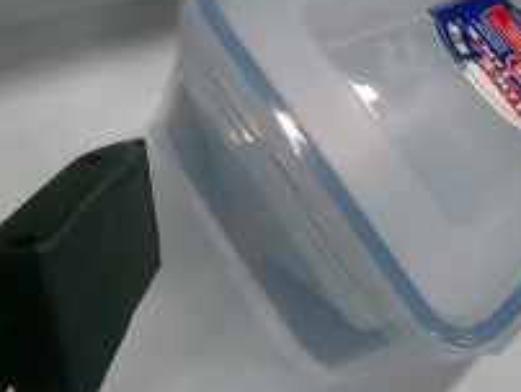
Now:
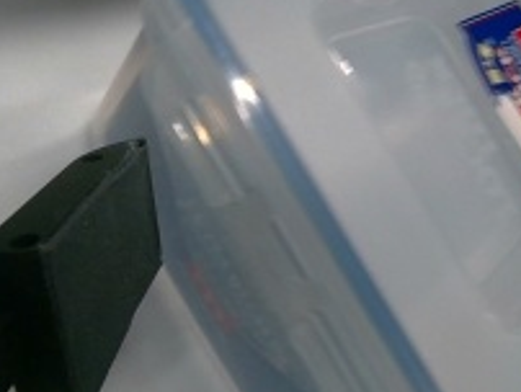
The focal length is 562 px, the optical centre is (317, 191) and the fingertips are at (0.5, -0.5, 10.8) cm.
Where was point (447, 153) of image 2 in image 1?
[416, 106]
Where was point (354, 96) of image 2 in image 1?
[340, 76]
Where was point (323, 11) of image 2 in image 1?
[315, 15]
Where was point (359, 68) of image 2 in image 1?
[345, 54]
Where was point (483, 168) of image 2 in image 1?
[446, 118]
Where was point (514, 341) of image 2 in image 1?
[481, 244]
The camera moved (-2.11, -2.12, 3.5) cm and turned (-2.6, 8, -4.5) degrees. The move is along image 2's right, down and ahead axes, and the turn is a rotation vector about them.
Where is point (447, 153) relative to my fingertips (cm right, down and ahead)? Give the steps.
Same point in image 1: (416, 106)
Lens distortion: small
Without the rotation = (416, 106) rotated by (2.6, -8, 4.5) degrees = (344, 86)
Parallax in x = 344 − 447 = -103 px
Pixels from centre = 344 − 317 = 27 px
Depth = (focal length × move right − pixels from centre × move ahead) ÷ parallax = (562 × (-2.11) − 27 × 3.5) ÷ (-103) = (-1185.82 − 94.5) ÷ (-103) = -1280.32 ÷ (-103) = 12.4 cm
Right of the camera = (x − centre x) × depth ÷ focal length = (447 − 317) × 12.4 ÷ 562 = 2.9 cm
Down from the camera = (y − centre y) × depth ÷ focal length = (153 − 191) × 12.4 ÷ 562 = -0.8 cm
Offset = (right, down, depth) − fingertips = (2.9, -0.8, 12.4) − (0.5, -0.5, 10.8) = (2.4, -0.3, 1.6) cm
Between the fingers? no
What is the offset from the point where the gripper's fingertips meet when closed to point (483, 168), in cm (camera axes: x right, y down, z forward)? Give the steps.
Same point in image 1: (446, 118)
Lens distortion: small
Without the rotation = (446, 118) rotated by (2.6, -8, 4.5) degrees = (372, 101)
Parallax in x = 372 − 483 = -111 px
Pixels from centre = 372 − 317 = 55 px
Depth = (focal length × move right − pixels from centre × move ahead) ÷ parallax = (562 × (-2.11) − 55 × 3.5) ÷ (-111) = (-1185.82 − 192.5) ÷ (-111) = -1378.32 ÷ (-111) = 12.4 cm
Right of the camera = (x − centre x) × depth ÷ focal length = (483 − 317) × 12.4 ÷ 562 = 3.7 cm
Down from the camera = (y − centre y) × depth ÷ focal length = (168 − 191) × 12.4 ÷ 562 = -0.5 cm
Offset = (right, down, depth) − fingertips = (3.7, -0.5, 12.4) − (0.5, -0.5, 10.8) = (3.2, 0.0, 1.6) cm
Between the fingers? no
